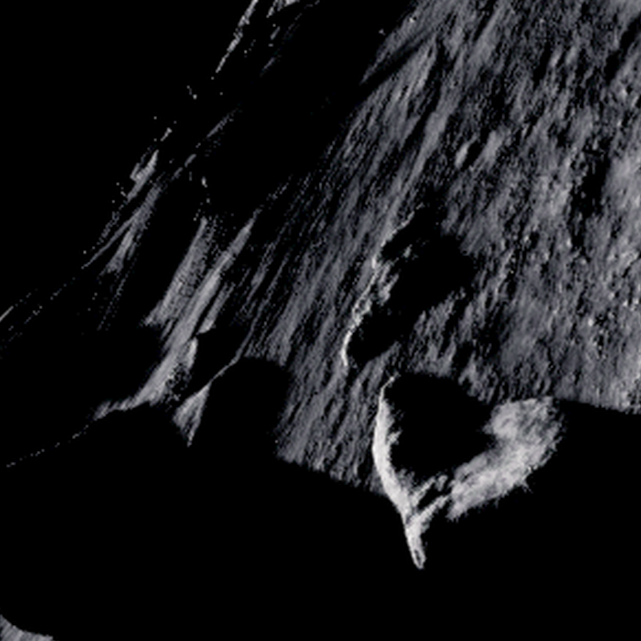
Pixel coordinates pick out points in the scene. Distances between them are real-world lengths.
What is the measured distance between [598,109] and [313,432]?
644 centimetres

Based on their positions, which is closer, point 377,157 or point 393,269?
point 393,269

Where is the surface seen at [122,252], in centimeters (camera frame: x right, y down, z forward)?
(-955, -354, 3431)

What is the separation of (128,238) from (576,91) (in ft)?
91.6

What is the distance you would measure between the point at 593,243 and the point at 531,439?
8.16 ft

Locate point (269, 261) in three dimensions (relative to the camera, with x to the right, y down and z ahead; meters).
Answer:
(-1.33, -1.70, 18.78)

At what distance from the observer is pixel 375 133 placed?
17.1 metres

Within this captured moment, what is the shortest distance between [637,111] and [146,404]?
51.4 ft

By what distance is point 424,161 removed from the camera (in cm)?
1337

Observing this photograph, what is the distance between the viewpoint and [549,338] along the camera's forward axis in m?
7.79

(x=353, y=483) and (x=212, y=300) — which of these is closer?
(x=353, y=483)

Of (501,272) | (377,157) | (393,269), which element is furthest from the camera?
(377,157)

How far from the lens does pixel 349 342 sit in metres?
11.6

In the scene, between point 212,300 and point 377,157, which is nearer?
point 377,157

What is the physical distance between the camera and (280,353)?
47.8 ft

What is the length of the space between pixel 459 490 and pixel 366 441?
9.64 ft

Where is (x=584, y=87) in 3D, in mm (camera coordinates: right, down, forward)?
(3831, -3394, 9645)

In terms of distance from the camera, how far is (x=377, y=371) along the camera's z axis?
1074 centimetres

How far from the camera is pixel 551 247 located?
28.0ft

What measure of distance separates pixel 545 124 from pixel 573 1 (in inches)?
118

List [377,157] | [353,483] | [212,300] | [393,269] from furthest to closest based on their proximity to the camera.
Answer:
[212,300], [377,157], [393,269], [353,483]

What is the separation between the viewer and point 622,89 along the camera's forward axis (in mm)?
8810

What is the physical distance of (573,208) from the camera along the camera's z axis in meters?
8.53
